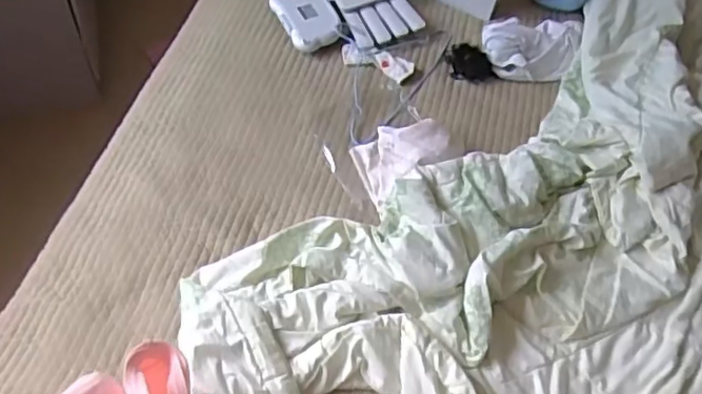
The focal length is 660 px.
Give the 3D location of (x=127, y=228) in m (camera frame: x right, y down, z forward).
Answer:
(-0.375, 0.053, 1.100)

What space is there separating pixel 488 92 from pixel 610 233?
1.258 feet

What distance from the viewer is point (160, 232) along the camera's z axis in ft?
3.59

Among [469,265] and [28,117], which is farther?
[28,117]

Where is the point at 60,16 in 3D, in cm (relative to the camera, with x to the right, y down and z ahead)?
(-74.9, -46.7, 167.6)

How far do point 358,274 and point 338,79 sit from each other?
465mm

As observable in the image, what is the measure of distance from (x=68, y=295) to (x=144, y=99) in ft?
1.39

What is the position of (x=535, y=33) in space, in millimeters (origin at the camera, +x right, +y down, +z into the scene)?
(393, -351, 1413)

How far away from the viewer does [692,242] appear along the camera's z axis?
1168 mm

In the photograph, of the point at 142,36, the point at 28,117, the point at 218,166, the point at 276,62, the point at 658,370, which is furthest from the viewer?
the point at 142,36

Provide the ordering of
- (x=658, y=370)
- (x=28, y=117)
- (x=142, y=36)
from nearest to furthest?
(x=658, y=370), (x=28, y=117), (x=142, y=36)

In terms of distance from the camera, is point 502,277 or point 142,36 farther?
point 142,36

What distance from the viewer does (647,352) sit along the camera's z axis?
105.1 centimetres

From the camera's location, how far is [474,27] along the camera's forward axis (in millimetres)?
1470

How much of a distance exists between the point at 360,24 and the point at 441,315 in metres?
0.69

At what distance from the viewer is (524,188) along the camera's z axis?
114.4cm

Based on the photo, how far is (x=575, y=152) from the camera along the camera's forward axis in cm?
120.9

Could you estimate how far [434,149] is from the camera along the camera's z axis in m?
1.18

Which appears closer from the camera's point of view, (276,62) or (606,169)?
(606,169)

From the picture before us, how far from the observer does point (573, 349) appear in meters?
1.04

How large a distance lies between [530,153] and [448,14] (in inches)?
18.84

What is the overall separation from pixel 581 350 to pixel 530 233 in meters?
0.20

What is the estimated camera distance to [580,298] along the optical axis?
1085 mm
